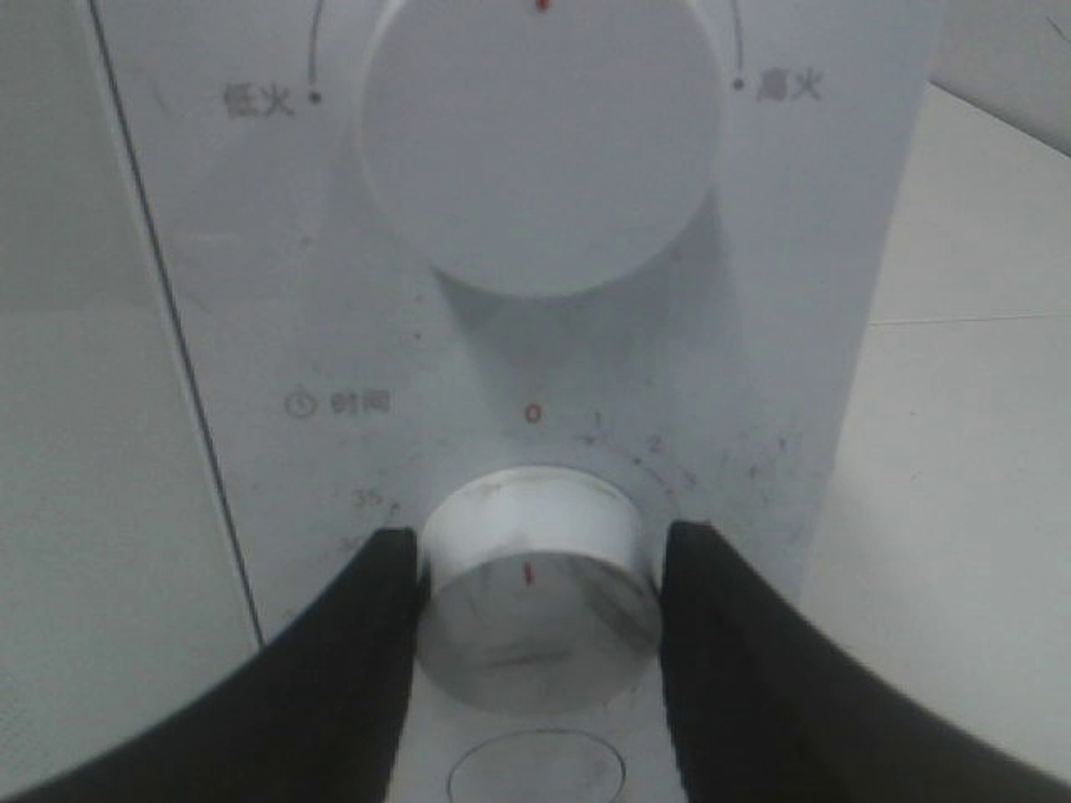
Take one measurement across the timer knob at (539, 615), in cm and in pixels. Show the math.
Actual span ≈ 3.7 cm
Endpoints: (539, 465), (539, 711)
Span in the image = 711 - 465 = 246 px
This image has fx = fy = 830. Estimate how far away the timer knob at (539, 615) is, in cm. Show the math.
Depth = focal length * actual span / span in the image = 830 * 3.7 / 246 = 12.5 cm
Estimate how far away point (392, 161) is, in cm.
8.4
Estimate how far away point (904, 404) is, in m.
0.37
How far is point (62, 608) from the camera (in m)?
0.14
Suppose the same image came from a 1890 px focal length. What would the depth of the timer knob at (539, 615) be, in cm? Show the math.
Depth = focal length * actual span / span in the image = 1890 * 3.7 / 246 = 28.4 cm
